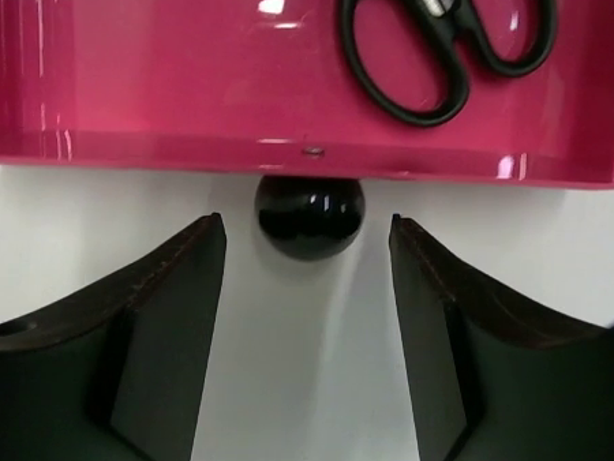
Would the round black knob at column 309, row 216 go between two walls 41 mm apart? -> Yep
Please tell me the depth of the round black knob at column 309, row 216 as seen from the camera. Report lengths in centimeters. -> 14.1 cm
